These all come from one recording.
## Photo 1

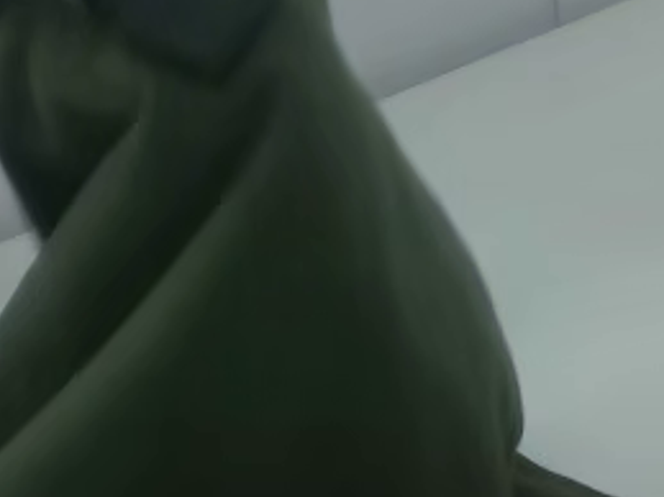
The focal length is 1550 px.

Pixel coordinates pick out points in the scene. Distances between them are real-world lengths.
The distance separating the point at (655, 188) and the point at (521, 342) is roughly 15 centimetres.
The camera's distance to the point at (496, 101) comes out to 82 centimetres.
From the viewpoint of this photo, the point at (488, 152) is 73 centimetres away.
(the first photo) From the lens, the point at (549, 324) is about 52 centimetres away.
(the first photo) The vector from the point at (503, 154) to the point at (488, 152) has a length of 1 centimetre.
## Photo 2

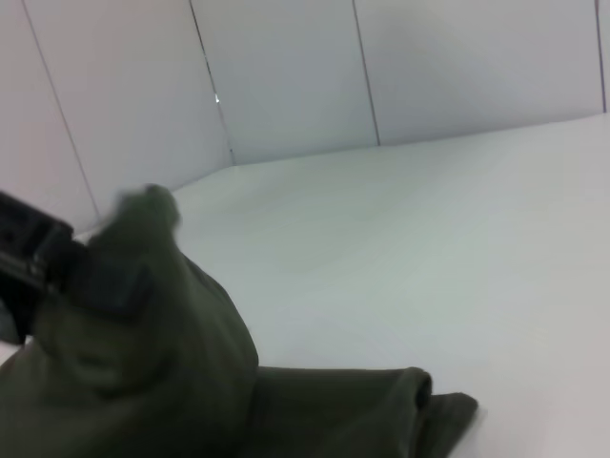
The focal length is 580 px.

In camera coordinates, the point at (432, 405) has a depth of 31 centimetres.
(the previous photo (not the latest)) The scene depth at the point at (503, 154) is 72 centimetres.
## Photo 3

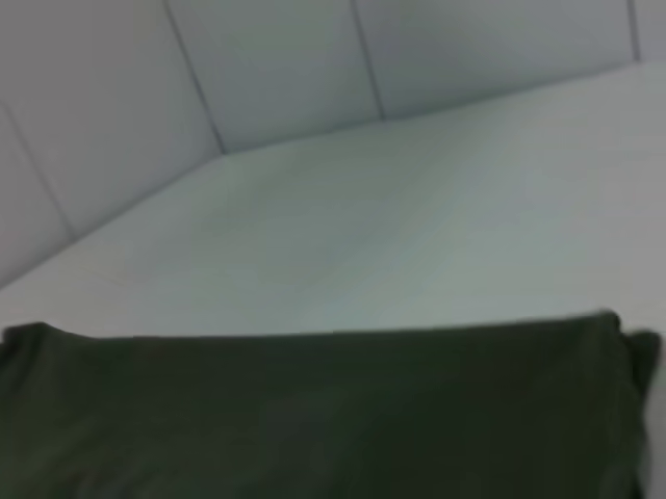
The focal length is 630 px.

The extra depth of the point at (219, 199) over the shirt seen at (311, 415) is 60 centimetres.
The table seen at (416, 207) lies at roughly 66 centimetres from the camera.
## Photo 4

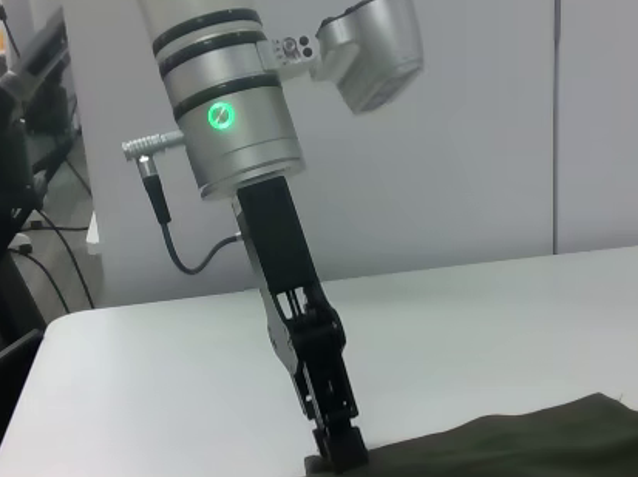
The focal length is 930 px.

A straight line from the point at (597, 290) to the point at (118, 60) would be 42 centimetres long.
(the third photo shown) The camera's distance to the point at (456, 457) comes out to 31 centimetres.
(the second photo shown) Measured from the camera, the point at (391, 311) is 45 centimetres away.
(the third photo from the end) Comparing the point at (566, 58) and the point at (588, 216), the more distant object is the point at (566, 58).
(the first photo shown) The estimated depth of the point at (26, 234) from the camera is 77 centimetres.
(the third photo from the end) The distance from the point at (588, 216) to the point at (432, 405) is 32 centimetres.
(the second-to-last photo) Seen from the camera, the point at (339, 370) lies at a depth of 41 centimetres.
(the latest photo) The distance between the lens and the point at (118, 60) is 76 centimetres.
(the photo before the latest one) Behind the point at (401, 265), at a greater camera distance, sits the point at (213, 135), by 75 centimetres.
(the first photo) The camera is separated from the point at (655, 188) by 63 centimetres.
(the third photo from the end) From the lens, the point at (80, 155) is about 104 centimetres away.
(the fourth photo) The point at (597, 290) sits 73 centimetres from the camera.
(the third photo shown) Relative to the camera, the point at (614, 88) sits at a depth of 81 centimetres.
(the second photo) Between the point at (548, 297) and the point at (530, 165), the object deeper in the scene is the point at (530, 165).
